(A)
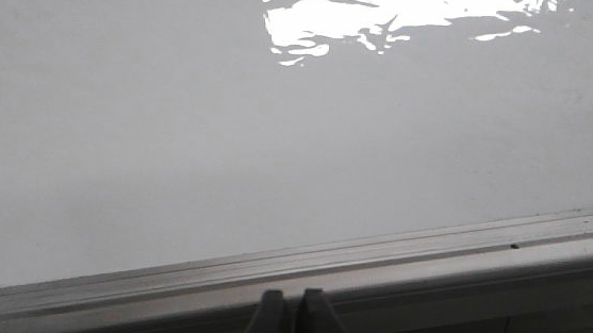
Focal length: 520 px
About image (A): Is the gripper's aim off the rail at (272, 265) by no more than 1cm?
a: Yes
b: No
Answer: b
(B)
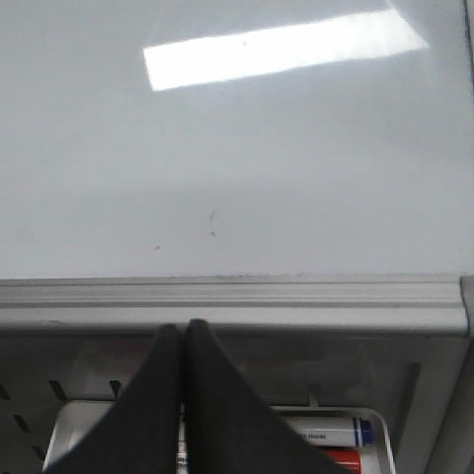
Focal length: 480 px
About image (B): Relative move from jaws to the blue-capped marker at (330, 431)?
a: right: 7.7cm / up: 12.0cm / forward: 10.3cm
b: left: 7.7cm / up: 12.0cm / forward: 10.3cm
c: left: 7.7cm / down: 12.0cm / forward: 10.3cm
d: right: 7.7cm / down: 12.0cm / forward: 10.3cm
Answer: d
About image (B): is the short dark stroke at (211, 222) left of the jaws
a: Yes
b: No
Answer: b
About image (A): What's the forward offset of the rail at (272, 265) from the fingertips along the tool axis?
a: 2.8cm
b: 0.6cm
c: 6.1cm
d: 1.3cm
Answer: c
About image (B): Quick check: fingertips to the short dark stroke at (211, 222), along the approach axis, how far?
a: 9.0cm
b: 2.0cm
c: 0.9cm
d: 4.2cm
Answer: a
